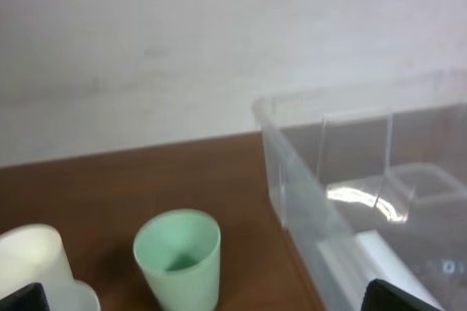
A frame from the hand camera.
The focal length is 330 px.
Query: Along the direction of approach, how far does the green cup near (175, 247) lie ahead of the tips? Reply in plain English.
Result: The along-axis distance from the fingertips to the green cup near (175, 247) works out to 7.9 in.
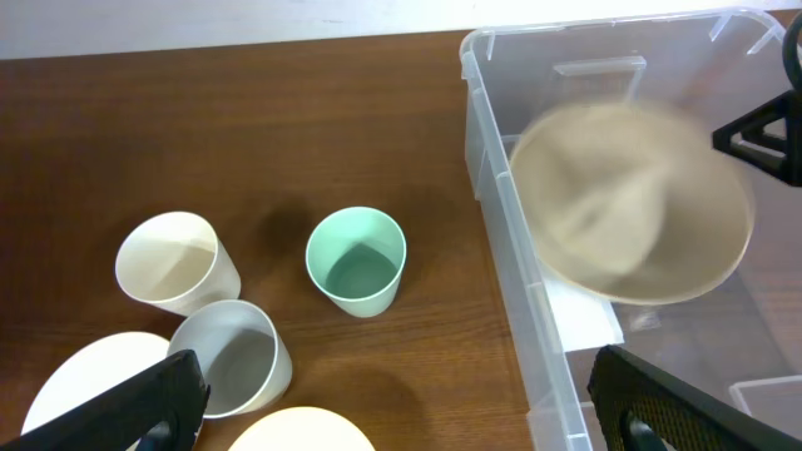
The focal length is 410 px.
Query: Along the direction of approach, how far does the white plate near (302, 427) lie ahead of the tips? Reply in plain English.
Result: The along-axis distance from the fingertips to the white plate near (302, 427) works out to 5.4 in.
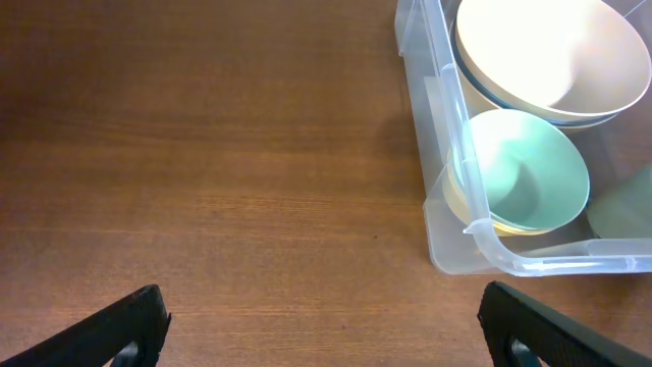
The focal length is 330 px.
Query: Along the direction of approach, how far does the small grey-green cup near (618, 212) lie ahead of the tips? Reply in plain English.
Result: The along-axis distance from the fingertips to the small grey-green cup near (618, 212) works out to 7.7 in.
